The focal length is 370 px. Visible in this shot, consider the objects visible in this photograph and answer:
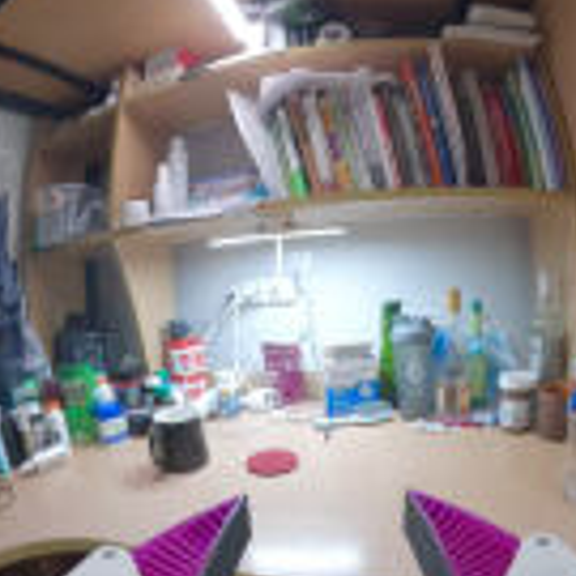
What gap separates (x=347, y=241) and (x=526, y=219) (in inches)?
20.67

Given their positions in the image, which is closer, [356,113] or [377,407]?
[356,113]

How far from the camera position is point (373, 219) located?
0.908 metres

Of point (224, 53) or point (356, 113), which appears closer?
point (356, 113)

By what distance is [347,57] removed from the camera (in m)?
0.718

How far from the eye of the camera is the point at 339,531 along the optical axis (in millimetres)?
386

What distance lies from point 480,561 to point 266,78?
807 millimetres

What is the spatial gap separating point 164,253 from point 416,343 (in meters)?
0.726

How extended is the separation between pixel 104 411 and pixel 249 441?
0.325 meters

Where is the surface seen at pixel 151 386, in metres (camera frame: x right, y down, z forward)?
(-0.345, 0.231, 0.863)

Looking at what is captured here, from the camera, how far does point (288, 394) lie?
3.012 ft

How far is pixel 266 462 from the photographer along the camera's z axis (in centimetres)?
59.6

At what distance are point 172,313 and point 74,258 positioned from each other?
1.300 ft

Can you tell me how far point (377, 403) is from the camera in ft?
2.696

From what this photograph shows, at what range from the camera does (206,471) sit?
58.2cm

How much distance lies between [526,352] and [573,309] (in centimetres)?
32.7

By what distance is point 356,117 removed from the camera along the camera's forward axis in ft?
2.384

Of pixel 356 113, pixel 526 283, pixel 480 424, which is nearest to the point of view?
pixel 480 424

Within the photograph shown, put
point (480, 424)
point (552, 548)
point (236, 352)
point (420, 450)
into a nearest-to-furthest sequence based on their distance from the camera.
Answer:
point (552, 548), point (420, 450), point (480, 424), point (236, 352)

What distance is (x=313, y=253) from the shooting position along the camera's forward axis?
1.083 meters

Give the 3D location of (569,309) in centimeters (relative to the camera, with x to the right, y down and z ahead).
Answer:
(60.1, 1.9, 63.6)

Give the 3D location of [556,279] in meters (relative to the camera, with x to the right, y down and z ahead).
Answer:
(0.614, -0.047, 0.701)

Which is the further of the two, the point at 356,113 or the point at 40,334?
the point at 40,334
